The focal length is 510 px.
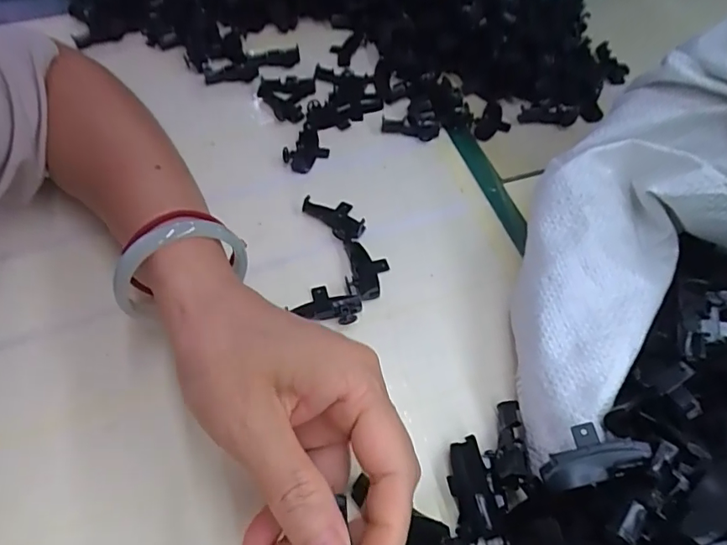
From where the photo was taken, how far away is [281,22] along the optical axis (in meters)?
0.407

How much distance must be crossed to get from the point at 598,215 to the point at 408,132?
0.155 m

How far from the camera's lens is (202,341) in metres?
0.182

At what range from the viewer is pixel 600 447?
19.5 centimetres

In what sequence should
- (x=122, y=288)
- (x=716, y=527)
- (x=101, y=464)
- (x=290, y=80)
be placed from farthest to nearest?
(x=290, y=80)
(x=101, y=464)
(x=122, y=288)
(x=716, y=527)

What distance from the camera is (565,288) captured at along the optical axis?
0.782 ft

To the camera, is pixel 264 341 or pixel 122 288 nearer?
pixel 264 341

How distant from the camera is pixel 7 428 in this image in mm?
259

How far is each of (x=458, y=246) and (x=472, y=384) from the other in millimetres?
85

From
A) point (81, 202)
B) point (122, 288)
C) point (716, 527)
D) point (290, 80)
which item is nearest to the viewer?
point (716, 527)

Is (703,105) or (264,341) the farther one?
(703,105)

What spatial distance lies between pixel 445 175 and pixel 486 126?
6.0 centimetres

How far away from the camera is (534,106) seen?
377mm

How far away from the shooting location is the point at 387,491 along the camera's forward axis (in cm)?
17.1

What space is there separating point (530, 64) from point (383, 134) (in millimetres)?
125

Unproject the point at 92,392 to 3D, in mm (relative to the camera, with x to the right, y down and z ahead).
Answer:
(-142, 63, 265)

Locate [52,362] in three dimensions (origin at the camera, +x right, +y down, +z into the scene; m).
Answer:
(-0.166, 0.048, 0.270)

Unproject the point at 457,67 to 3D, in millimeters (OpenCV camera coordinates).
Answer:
(75, -163, 402)

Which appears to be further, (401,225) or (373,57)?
(373,57)

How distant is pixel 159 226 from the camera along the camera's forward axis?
0.218 m

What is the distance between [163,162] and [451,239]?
0.551 ft

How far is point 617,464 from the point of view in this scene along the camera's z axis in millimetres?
192

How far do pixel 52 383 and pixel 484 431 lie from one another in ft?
0.741
